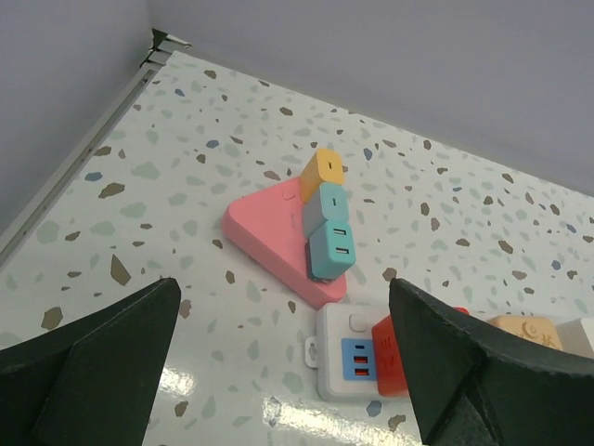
Compare the depth of the pink triangle near (270, 237) and pixel (228, 156). Which is farther? pixel (228, 156)
What is the distance between the camera and the teal plug near (329, 252) in mm? 294
camera to pixel (423, 19) distance pls
(in mm) 428
is the camera less than 1000 mm away from pixel (294, 72)
Write 1 for yes and 0 for no. 1
Can you measure the teal plug near (329, 252) to the pink triangle near (270, 237) in mm? 64
